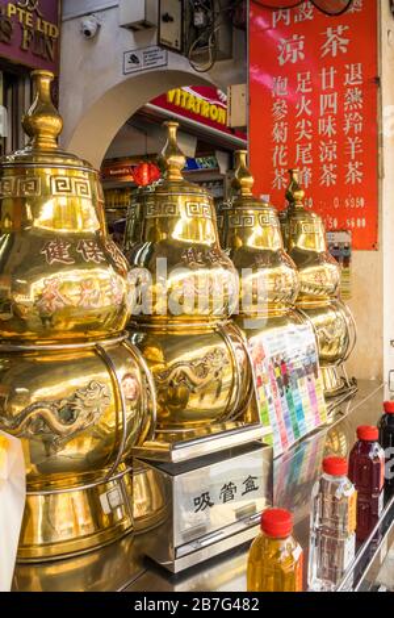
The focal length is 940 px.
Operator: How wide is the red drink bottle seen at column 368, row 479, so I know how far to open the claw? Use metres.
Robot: 0.061
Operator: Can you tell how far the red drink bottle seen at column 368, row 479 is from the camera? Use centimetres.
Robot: 168.5
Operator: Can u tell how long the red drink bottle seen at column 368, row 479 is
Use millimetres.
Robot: 203
